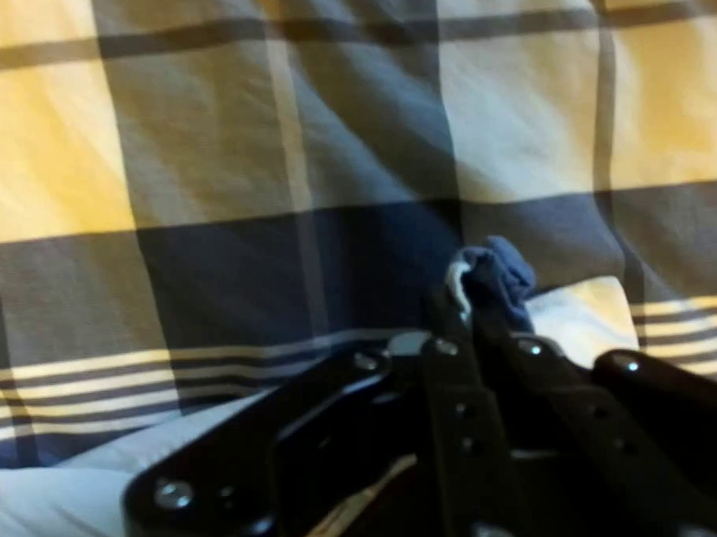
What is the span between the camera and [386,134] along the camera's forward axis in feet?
0.869

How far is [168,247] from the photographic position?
0.270 m

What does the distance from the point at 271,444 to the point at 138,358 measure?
0.684ft

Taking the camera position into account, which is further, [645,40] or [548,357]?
[645,40]

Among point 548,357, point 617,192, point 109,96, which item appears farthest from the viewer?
point 617,192

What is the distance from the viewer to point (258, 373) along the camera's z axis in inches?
11.15

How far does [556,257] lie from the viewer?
28.2cm

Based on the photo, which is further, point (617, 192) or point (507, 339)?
point (617, 192)

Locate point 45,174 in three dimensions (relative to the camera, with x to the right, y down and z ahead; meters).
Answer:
(-0.143, -0.043, 0.261)

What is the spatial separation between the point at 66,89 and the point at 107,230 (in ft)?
0.212

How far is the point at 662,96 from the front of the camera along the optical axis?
272 millimetres

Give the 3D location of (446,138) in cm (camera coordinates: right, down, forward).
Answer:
(4.0, -6.0, 26.7)

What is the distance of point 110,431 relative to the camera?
286mm

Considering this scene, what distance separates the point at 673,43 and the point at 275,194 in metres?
0.195

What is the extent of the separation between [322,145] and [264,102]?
0.032 metres

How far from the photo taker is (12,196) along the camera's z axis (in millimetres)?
262

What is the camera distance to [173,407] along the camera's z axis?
287 mm

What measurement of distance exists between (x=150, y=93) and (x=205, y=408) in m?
0.152

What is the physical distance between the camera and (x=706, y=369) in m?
0.295

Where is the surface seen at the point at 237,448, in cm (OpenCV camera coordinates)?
(-2.0, 2.9, 9.4)

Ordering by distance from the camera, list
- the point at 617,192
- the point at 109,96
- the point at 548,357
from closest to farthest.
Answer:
the point at 548,357 < the point at 109,96 < the point at 617,192

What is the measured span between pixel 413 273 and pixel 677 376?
16.7cm

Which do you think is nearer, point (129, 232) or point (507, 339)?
point (507, 339)
